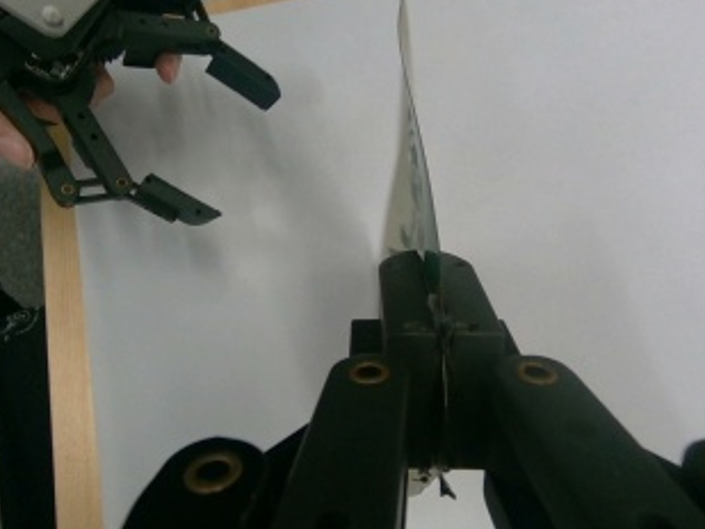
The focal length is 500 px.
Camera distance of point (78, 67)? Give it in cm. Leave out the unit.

22.9

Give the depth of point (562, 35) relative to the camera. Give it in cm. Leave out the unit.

33.6

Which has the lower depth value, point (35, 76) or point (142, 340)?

point (35, 76)

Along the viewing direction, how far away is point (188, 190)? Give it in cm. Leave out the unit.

31.0

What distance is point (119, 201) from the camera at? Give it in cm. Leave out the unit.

30.9

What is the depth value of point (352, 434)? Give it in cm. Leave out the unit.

6.1

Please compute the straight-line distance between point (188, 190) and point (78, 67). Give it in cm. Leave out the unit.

9.5

